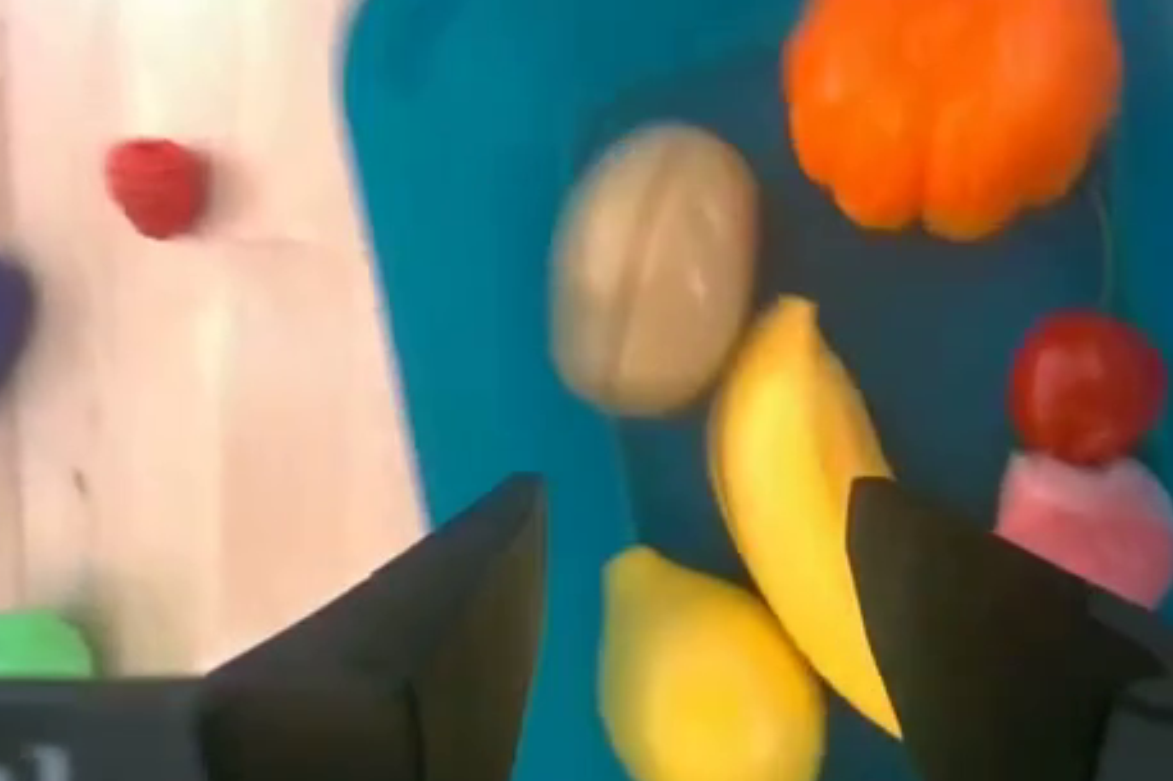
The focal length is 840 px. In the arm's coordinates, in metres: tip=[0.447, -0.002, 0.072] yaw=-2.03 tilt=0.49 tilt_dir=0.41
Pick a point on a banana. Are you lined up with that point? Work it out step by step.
Banana: pixel (782, 503)
Spot straight below the gripper: (764, 488)
Offset right in the picture ≈ 0.003 m
Offset up in the picture ≈ -0.002 m
Picture right, in the arm's axes = (cos(yaw), sin(yaw)) = (cos(-2.03), sin(-2.03)) = (-0.443, -0.896)
Picture up, in the arm's axes = (-sin(yaw), cos(yaw)) = (0.896, -0.443)
Move = offset right * picture right + offset up * picture up = 0.003 * (-0.443, -0.896) + (-0.002) * (0.896, -0.443) = (-0.003, -0.002) m
New position = tip + move = (0.447, -0.002) + (-0.003, -0.002) = (0.444, -0.004) m
Distance to move = sqrt((-0.003)^2 + (-0.002)^2) = 0.004 m
Lined up (within 0.02 m)? 0.004 < 0.02, so yes
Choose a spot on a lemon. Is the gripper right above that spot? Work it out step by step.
Lemon: pixel (692, 695)
Spot straight below the gripper: (764, 488)
Offset right in the picture ≈ -0.013 m
Offset up in the picture ≈ -0.040 m
Picture right, in the arm's axes = (cos(yaw), sin(yaw)) = (cos(-2.03), sin(-2.03)) = (-0.443, -0.896)
Picture up, in the arm's axes = (-sin(yaw), cos(yaw)) = (0.896, -0.443)
Move = offset right * picture right + offset up * picture up = -0.013 * (-0.443, -0.896) + (-0.040) * (0.896, -0.443) = (-0.030, 0.029) m
New position = tip + move = (0.447, -0.002) + (-0.030, 0.029) = (0.417, 0.027) m
Distance to move = sqrt((-0.030)^2 + 0.029^2) = 0.042 m
Lined up (within 0.02 m)? 0.042 >= 0.02, so no
